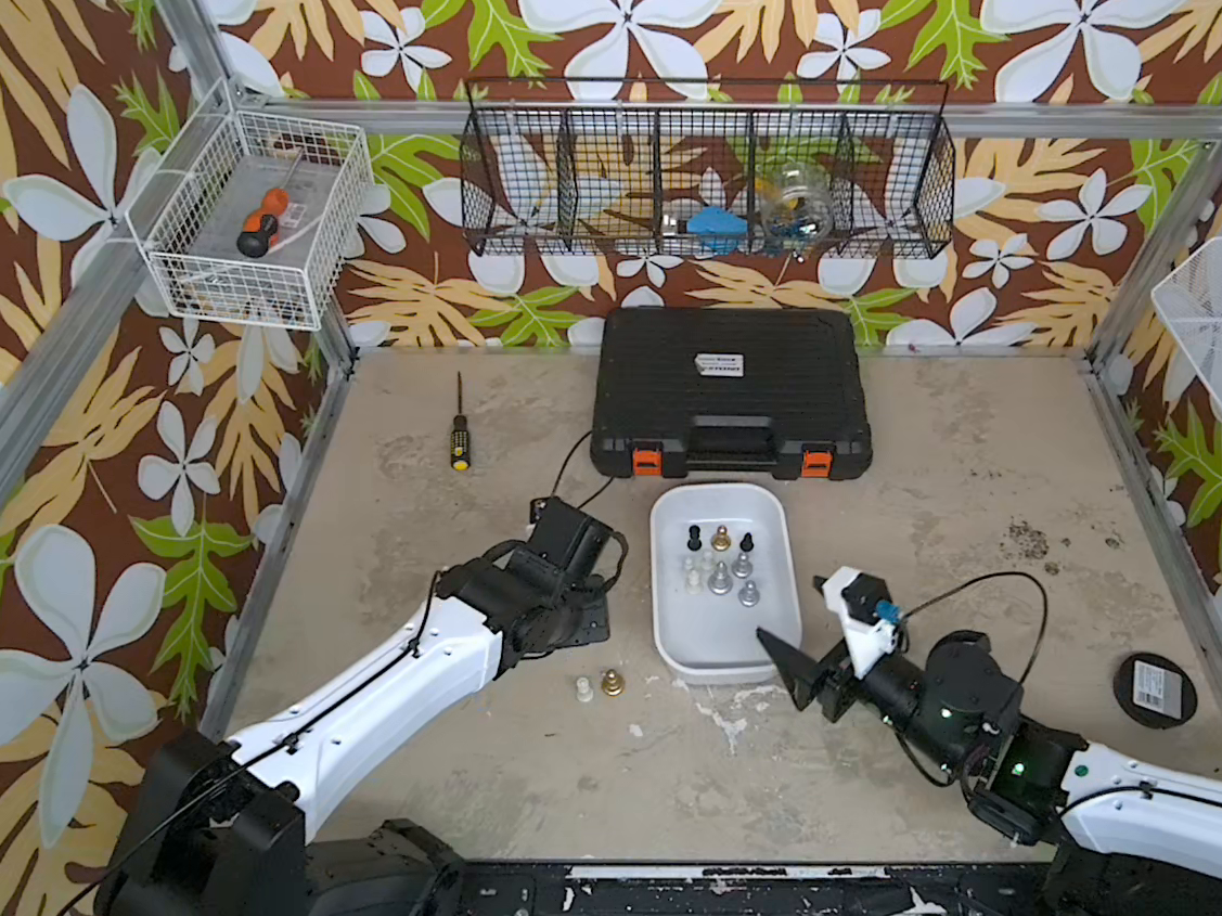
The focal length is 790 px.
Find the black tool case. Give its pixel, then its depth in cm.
(717, 389), 110.7 cm
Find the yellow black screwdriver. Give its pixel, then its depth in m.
(460, 430), 1.112 m
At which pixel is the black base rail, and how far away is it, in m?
(757, 912), 0.765 m
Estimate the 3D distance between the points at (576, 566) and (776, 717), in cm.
35.0
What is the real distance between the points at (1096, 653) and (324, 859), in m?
0.829
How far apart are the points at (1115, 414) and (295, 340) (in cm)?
123.0
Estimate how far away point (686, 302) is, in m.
1.196
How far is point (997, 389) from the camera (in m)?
1.214
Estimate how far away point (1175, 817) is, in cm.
52.9
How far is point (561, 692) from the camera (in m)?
0.891
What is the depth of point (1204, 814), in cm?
51.8
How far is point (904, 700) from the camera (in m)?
0.670
